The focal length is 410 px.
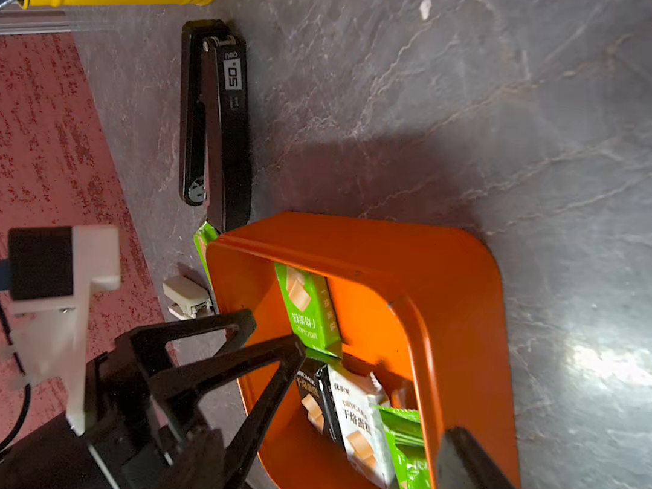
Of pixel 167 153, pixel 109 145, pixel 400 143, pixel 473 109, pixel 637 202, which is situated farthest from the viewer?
pixel 109 145

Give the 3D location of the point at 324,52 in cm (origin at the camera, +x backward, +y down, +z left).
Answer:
(-21.8, -9.8, 0.1)

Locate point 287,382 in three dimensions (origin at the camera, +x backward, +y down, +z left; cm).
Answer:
(-22.6, 7.0, 2.1)

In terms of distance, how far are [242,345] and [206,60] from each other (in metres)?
0.19

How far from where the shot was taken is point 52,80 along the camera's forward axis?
68.1cm

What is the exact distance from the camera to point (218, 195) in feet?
1.05

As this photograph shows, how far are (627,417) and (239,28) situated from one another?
28.8 centimetres

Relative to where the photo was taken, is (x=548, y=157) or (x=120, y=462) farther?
(x=120, y=462)

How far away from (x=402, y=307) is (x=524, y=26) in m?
0.10

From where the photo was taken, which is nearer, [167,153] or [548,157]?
[548,157]

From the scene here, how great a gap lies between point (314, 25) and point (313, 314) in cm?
16.7

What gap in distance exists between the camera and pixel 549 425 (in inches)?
7.25

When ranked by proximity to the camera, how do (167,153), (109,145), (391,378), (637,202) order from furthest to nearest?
(109,145) > (167,153) > (391,378) > (637,202)

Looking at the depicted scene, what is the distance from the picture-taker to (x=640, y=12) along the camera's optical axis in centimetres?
11.4

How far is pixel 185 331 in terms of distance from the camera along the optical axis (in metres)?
0.28

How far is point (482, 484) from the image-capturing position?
0.08 meters

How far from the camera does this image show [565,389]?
172mm

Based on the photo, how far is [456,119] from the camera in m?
0.17

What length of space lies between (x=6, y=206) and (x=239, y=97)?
1.920ft

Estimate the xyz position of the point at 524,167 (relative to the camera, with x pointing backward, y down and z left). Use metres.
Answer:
(-0.155, -0.028, -0.076)

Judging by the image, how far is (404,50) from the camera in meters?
0.18

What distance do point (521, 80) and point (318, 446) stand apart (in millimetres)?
295
